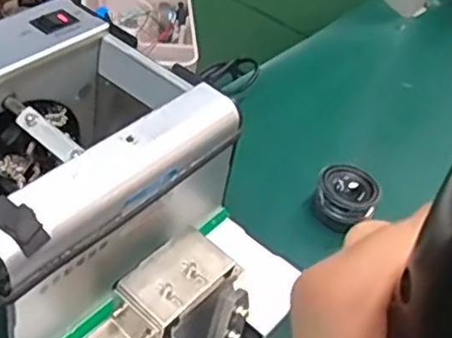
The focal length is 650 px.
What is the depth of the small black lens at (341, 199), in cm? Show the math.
Edge pixels: (358, 168), (328, 228)
Real size ≈ 4.4 cm
Size in pixels = √((358 - 328)² + (228 - 168)²) = 67 px
Depth = focal length · real size / size in pixels = 650 · 4.4 / 67 = 42.7 cm
